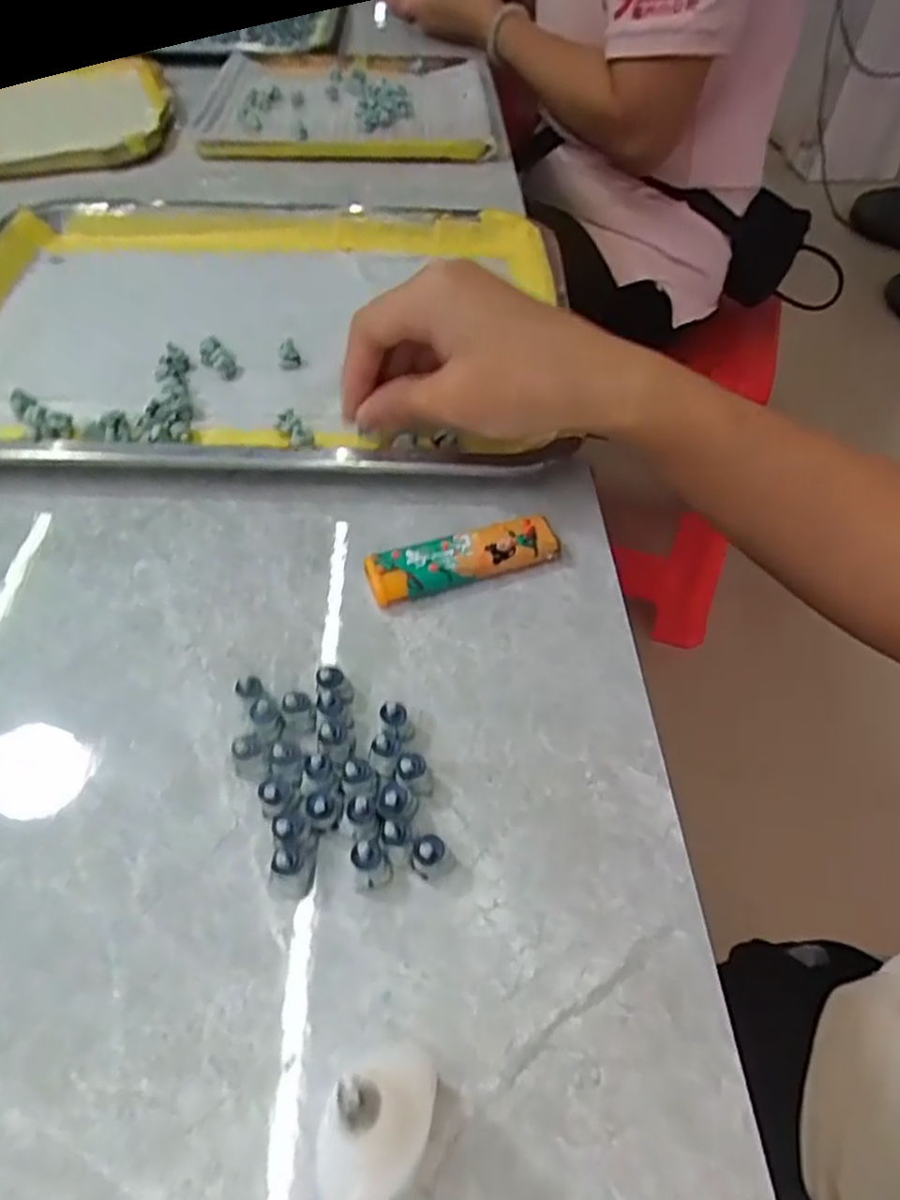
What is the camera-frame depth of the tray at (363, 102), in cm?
59.6
